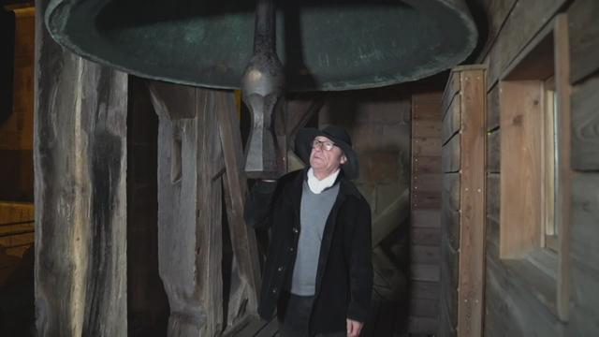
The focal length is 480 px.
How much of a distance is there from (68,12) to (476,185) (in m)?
1.99

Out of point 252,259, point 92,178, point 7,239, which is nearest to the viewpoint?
point 92,178

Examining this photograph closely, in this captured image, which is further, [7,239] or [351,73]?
[7,239]

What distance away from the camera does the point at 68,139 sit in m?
1.91

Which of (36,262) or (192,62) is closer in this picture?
(192,62)

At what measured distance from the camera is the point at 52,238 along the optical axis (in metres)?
1.93

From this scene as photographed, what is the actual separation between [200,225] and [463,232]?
1.69 m

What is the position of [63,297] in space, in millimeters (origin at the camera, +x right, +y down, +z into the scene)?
(-962, 524, 1937)

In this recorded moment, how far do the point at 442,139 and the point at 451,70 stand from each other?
1.62 m

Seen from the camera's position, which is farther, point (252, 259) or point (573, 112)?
point (252, 259)

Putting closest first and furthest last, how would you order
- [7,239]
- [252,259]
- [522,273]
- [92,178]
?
[522,273] → [92,178] → [252,259] → [7,239]

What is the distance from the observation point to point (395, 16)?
4.67 ft

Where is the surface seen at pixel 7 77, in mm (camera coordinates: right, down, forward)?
(-4336, -1357, 7074)

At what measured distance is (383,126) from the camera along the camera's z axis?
5.86 m

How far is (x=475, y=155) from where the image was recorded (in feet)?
7.85

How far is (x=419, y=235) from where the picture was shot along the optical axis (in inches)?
181

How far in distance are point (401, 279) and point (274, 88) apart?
5251mm

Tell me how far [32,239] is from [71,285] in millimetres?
6225

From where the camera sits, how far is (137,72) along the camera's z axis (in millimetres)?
1349

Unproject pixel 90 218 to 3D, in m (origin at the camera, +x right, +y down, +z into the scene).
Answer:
(-0.86, 0.21, 1.95)

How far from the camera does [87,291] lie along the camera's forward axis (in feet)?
6.47

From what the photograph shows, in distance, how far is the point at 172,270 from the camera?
3188 millimetres

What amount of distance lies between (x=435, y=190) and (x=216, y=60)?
3405mm
